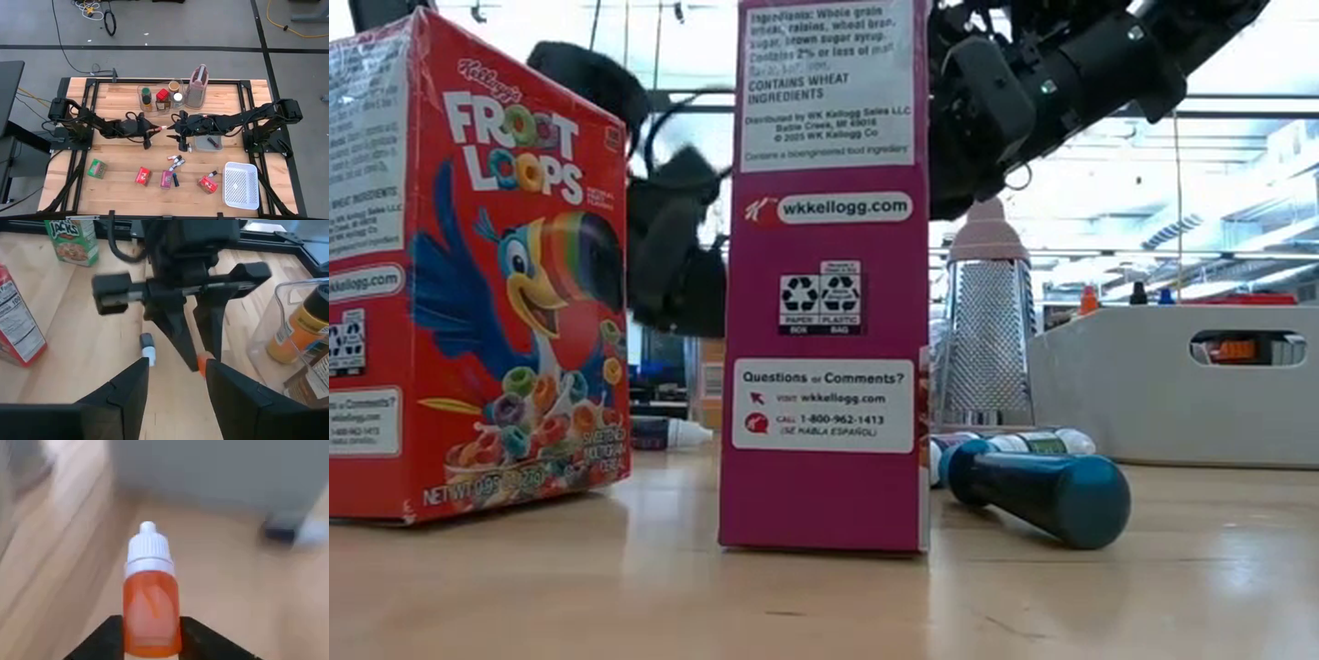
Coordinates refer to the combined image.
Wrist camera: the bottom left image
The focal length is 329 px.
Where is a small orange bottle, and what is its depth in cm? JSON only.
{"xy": [150, 598], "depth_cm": 9.4}
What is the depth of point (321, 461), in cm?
22.6
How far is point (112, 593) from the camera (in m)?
0.21
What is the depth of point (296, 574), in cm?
22.4
